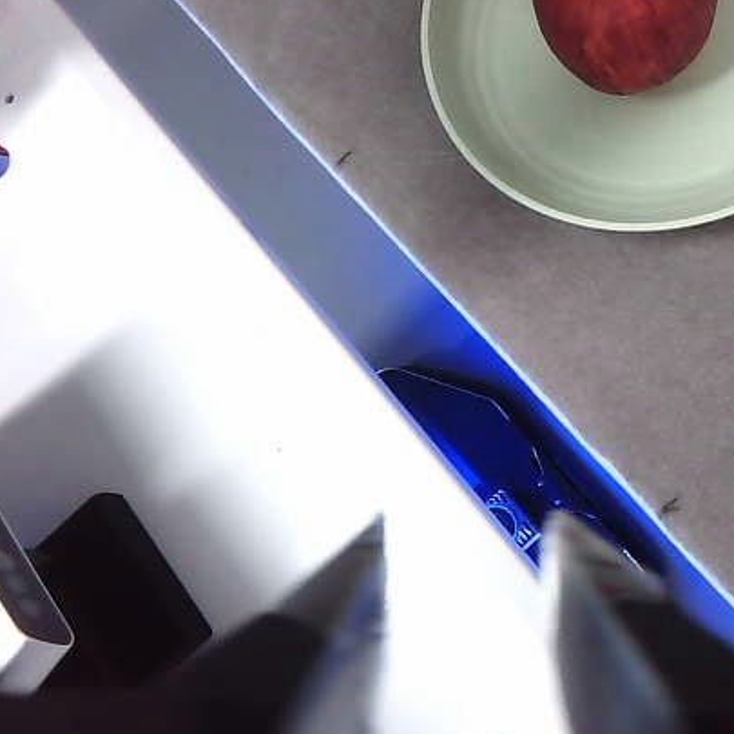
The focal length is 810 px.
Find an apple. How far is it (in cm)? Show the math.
Position in the image: (624, 11)
Edge pixels: (539, 20), (713, 20)
Span in pixels = 713 - 539 = 174 px
Actual span ≈ 6.6 cm
Depth = focal length · actual span / span in pixels = 810 · 6.6 / 174 = 30.7 cm
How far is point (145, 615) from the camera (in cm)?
36.8
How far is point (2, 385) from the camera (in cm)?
41.8
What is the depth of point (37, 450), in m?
0.408
